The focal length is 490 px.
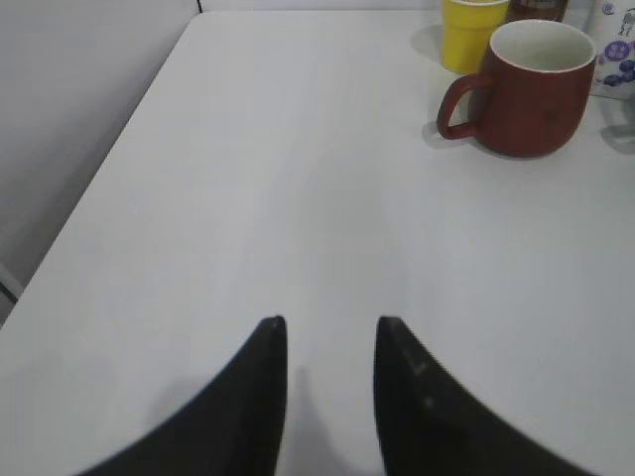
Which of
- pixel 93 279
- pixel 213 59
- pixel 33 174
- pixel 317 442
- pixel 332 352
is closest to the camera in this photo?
pixel 317 442

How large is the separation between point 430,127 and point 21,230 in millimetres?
366

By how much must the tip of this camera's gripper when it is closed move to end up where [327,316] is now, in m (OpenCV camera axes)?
(0.004, 0.031, 0.197)

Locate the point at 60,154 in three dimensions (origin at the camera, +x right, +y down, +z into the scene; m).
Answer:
(-0.234, -0.061, 0.447)

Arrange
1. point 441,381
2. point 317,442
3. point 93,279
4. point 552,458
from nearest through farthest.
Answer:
point 552,458, point 441,381, point 317,442, point 93,279

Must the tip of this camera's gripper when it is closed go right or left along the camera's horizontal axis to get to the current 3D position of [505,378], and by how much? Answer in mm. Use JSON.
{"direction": "right", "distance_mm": 106}

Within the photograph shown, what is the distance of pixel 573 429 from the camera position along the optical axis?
0.861 feet

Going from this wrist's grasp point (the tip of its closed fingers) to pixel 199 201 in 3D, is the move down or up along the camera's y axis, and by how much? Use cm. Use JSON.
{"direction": "up", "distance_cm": 4.8}

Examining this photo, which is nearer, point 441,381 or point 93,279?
point 441,381

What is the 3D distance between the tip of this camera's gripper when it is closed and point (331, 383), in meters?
0.18

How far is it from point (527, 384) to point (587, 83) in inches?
8.94

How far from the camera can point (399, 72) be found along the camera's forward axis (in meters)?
0.51

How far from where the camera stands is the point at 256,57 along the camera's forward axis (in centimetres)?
54.6

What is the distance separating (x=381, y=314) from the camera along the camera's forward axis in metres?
0.32

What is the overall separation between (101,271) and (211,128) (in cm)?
17.3

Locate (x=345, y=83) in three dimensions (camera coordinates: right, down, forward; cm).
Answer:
(2.9, -14.1, 50.0)

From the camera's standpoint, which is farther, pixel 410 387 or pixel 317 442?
pixel 317 442

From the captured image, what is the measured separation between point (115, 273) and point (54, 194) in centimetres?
14.7

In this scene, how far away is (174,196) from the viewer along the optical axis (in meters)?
0.40

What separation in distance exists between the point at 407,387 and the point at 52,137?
0.44 m

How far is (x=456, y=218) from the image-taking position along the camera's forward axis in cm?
36.8

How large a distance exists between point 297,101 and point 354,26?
0.16 metres

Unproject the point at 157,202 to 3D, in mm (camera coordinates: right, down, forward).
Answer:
(-131, -15, 399)

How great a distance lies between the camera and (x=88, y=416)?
283mm

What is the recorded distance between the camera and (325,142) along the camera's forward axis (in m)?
0.44

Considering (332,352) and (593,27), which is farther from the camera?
(593,27)

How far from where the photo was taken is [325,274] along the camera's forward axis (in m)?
0.34
